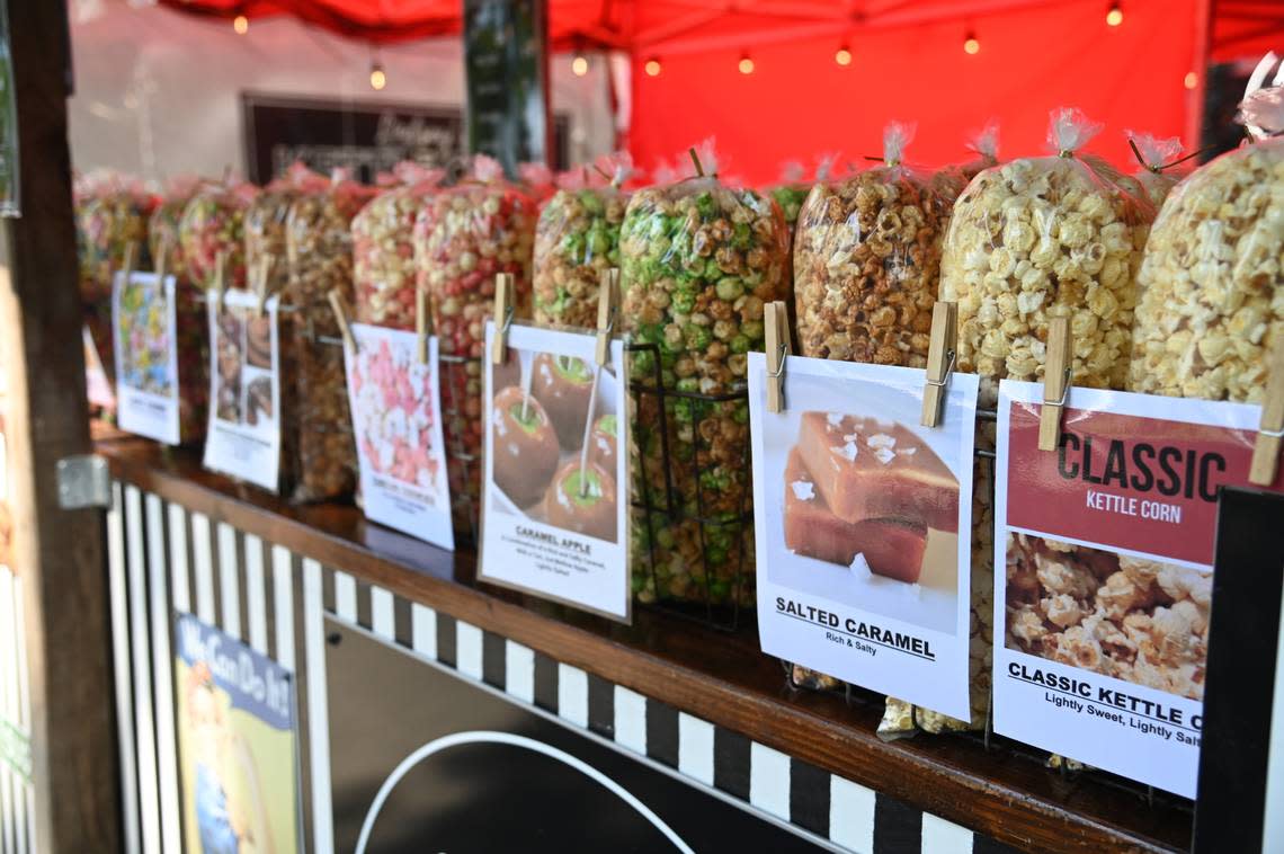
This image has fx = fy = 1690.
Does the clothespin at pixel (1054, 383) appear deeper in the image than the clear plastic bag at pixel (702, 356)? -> No
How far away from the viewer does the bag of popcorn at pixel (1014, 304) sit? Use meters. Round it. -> 1.0 metres
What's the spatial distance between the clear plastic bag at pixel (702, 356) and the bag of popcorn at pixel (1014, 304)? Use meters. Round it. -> 0.3 metres
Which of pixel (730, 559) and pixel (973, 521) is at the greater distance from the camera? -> Pixel (730, 559)
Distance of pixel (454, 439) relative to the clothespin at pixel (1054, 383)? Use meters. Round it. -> 0.6 metres
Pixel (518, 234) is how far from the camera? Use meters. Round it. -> 1.4 metres
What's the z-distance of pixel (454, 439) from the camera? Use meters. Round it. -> 1.4 metres
